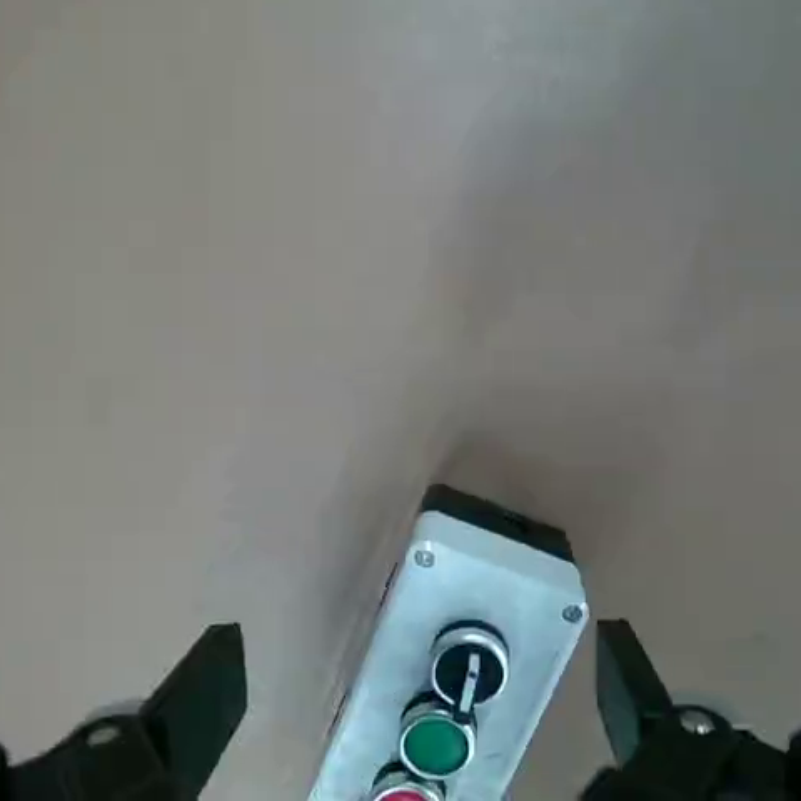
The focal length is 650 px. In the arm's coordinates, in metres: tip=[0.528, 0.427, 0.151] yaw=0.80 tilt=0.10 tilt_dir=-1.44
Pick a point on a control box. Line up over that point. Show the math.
Control box: pixel (483, 616)
Where the gripper would land: (462, 464)
Gap right in the picture ≈ 0.011 m
Gap up in the picture ≈ -0.037 m
Picture right, in the arm's axes = (cos(yaw), sin(yaw)) = (cos(0.80), sin(0.80)) = (0.697, 0.717)
Picture up, in the arm's axes = (-sin(yaw), cos(yaw)) = (-0.717, 0.697)
Move = gap right × picture right + gap up × picture up = 0.011 × (0.697, 0.717) + (-0.037) × (-0.717, 0.697) = (0.034, -0.018) m
Target = tip + move = (0.528, 0.427) + (0.034, -0.018) = (0.562, 0.409) m
Length of the move = √(0.034² + (-0.018)²) = 0.038 m
Lined up before the move (within 0.02 m)? 0.038 ≥ 0.02, so no
